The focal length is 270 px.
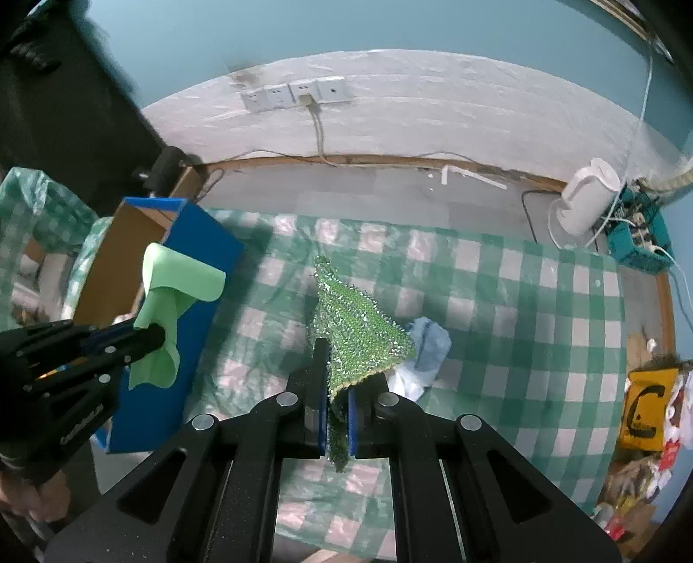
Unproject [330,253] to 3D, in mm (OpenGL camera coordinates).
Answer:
(-19, 34, -327)

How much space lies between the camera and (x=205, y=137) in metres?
0.831

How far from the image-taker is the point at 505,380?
0.827ft

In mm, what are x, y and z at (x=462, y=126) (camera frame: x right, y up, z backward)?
(341, 443, -632)

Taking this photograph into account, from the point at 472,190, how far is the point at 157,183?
1.109m

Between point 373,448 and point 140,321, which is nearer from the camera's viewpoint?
point 373,448

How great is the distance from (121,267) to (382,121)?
750 millimetres

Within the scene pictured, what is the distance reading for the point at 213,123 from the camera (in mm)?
760

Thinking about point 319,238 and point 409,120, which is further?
point 409,120

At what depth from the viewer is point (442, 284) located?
0.297 meters

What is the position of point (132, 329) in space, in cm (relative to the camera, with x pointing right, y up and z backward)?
(-13.7, -3.2, -13.1)

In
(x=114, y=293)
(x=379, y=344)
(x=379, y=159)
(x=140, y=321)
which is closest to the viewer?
(x=379, y=344)

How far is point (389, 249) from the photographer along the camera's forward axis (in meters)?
0.314

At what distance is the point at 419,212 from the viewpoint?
76.4 cm

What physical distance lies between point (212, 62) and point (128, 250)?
61.9cm

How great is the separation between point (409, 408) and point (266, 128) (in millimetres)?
941

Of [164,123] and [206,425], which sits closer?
[206,425]

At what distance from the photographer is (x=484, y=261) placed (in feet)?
0.951

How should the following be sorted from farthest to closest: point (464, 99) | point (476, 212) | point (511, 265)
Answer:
point (476, 212)
point (464, 99)
point (511, 265)

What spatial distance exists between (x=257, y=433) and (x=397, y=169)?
2.921 ft

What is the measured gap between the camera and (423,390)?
0.249 metres

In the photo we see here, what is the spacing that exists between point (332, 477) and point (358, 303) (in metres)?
0.236

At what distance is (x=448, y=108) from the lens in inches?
23.18
